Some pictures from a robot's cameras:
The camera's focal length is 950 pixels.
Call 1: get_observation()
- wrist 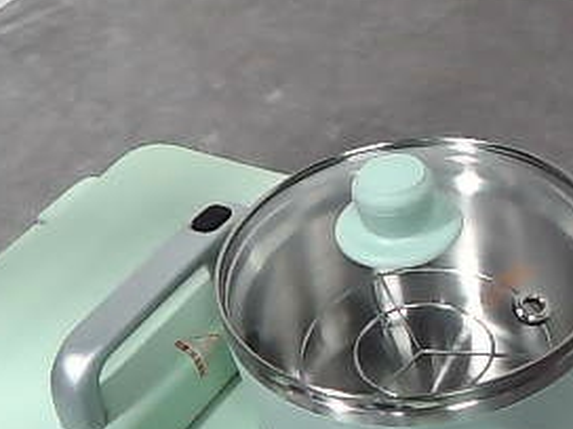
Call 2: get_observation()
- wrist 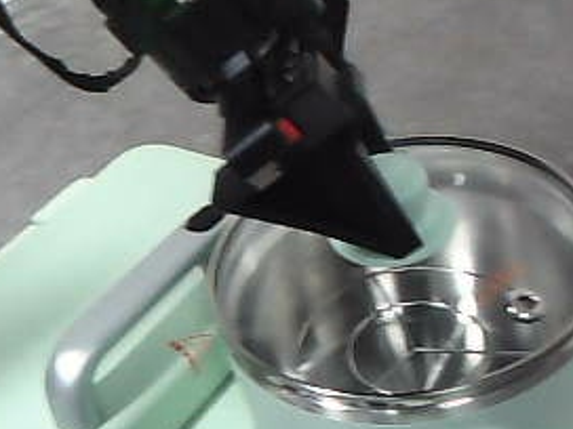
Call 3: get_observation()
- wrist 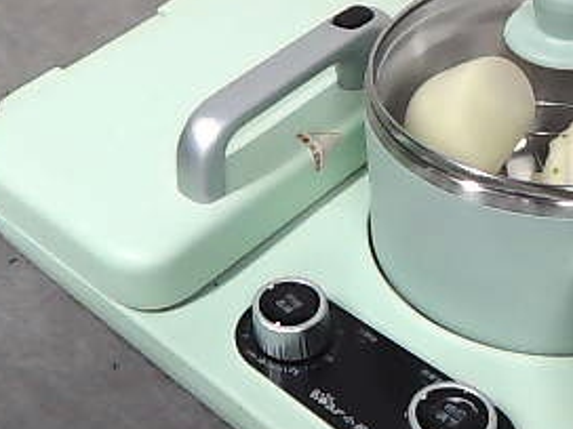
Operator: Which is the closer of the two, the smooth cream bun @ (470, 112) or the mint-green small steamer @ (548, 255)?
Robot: the mint-green small steamer
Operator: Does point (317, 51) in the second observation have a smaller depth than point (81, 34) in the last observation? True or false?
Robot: true
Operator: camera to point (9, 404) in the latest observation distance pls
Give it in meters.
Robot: approx. 0.473 m
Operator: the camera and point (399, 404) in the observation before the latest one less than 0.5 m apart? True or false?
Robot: true
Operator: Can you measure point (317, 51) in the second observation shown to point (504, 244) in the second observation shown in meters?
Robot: approx. 0.133 m
